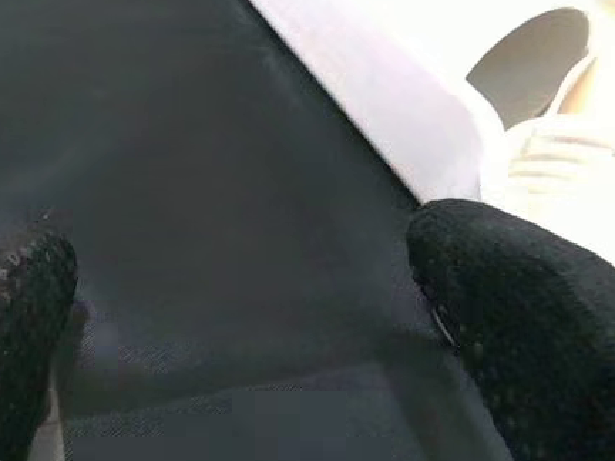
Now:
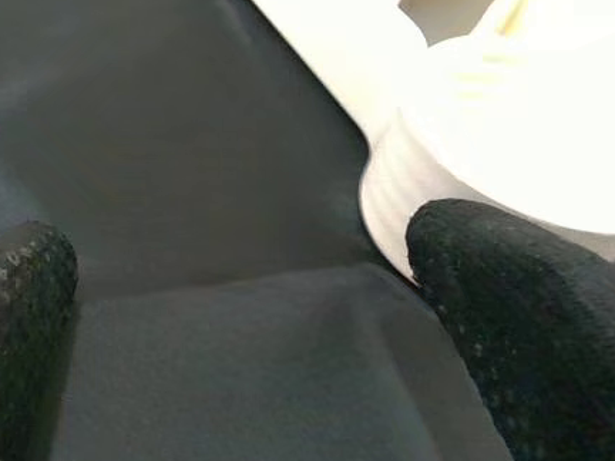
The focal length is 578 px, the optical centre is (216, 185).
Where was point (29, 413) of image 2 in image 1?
on the gripper
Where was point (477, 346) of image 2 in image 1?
on the gripper
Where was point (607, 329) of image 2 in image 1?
on the gripper
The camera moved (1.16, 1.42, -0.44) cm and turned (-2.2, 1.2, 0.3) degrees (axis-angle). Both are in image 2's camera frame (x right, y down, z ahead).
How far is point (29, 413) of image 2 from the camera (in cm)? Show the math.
In image 1: it moves with the camera, so can't triangulate
Depth by eye ≈ 7.8 cm
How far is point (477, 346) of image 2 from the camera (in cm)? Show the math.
In image 1: it moves with the camera, so can't triangulate
Depth by eye ≈ 8.4 cm
